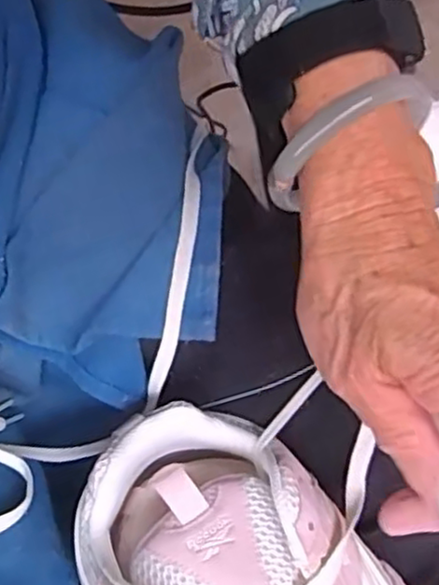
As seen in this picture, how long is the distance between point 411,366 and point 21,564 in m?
0.20

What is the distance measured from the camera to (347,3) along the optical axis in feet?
0.84

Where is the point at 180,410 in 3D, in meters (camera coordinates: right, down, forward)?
(-0.020, 0.059, 0.344)

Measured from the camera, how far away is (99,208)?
36.7 cm

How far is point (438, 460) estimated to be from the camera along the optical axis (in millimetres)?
265

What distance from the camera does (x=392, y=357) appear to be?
0.24 meters

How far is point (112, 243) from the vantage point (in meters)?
0.36

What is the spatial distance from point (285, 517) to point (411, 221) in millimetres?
143

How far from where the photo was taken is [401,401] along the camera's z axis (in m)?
0.25

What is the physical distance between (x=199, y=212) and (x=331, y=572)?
0.18 metres

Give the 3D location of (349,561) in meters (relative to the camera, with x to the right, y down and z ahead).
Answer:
(0.058, 0.124, 0.327)

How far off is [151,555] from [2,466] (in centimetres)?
9.4

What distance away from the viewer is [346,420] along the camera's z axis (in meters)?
0.35

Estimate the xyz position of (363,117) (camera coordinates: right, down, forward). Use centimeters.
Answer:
(4.9, -6.1, 25.6)

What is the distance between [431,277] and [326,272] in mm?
34

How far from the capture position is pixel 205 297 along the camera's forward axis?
1.180ft

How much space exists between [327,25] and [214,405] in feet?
0.65

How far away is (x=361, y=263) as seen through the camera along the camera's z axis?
247 mm
